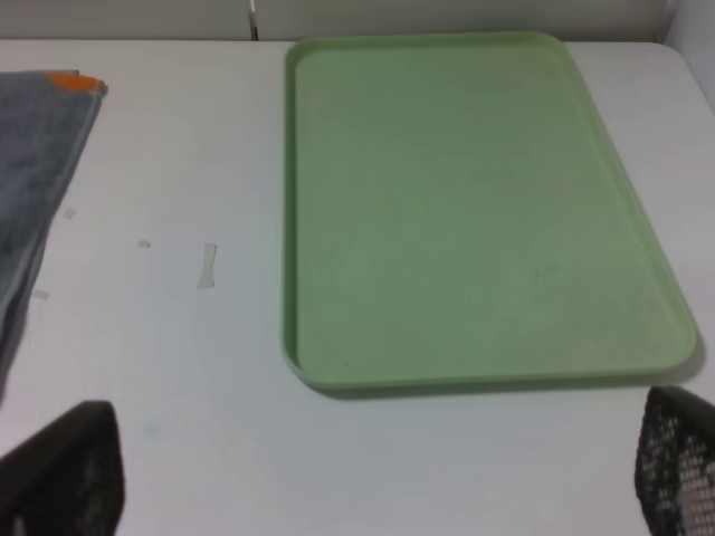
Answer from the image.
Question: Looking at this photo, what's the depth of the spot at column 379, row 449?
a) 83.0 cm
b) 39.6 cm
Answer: b

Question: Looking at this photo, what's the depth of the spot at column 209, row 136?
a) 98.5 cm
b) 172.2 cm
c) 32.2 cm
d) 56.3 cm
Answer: d

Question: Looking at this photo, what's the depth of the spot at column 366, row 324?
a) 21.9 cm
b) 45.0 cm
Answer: b

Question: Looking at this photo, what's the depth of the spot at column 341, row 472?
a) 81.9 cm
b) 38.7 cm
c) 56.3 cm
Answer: b

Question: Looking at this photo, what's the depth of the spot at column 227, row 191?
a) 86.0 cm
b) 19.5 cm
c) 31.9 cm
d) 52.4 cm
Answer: d

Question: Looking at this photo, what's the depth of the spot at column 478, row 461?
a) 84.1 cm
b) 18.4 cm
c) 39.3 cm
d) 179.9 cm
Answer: c

